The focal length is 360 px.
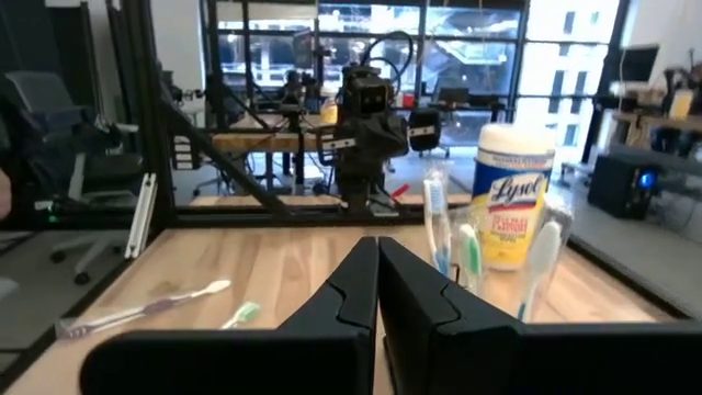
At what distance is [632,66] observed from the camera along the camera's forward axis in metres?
3.42

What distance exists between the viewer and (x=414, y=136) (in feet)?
1.71

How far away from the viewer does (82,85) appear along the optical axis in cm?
304.7

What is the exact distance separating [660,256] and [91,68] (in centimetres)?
460.9

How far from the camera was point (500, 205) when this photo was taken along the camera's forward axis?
513 millimetres

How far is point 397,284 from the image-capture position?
80 mm

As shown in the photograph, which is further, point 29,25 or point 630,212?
point 630,212

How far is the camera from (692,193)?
2748 millimetres

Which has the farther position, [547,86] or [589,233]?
[547,86]

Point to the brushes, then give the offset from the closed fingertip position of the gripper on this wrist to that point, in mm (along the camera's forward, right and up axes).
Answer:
(439,221), offset (199, 67, -5)

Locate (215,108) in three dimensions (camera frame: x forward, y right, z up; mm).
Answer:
(2152, -801, 518)

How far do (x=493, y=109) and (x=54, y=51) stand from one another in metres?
4.45

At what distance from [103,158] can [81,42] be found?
168.2cm

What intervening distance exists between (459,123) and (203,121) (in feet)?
10.83

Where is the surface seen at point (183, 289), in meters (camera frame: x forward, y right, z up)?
(0.482, -0.223, -0.128)

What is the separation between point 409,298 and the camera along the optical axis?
0.07 meters

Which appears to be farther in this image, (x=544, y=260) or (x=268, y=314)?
(x=268, y=314)

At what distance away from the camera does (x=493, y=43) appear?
14.805 feet
